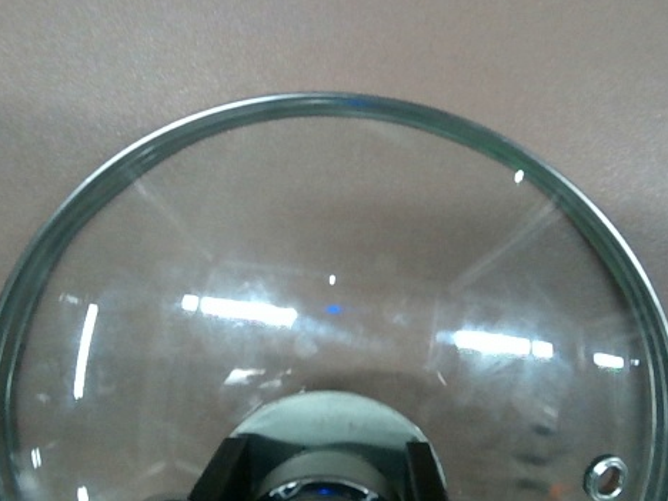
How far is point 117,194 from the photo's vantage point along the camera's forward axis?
18.5 cm

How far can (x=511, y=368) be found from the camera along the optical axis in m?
0.188

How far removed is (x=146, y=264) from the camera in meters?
0.187

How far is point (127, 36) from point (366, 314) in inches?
4.63

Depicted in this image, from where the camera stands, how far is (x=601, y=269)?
181 mm

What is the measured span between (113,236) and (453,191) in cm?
11.3

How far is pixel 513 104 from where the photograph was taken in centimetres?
17.9

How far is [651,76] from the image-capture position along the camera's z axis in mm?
175

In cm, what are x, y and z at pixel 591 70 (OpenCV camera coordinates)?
(8.3, -5.8, 17.6)

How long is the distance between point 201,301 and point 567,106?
0.448ft

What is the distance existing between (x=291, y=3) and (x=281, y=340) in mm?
109

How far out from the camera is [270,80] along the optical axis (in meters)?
0.181

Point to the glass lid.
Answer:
(329,317)

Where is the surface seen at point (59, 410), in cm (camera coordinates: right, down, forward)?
(-9.8, 5.7, 19.9)

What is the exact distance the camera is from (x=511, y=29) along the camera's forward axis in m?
0.175
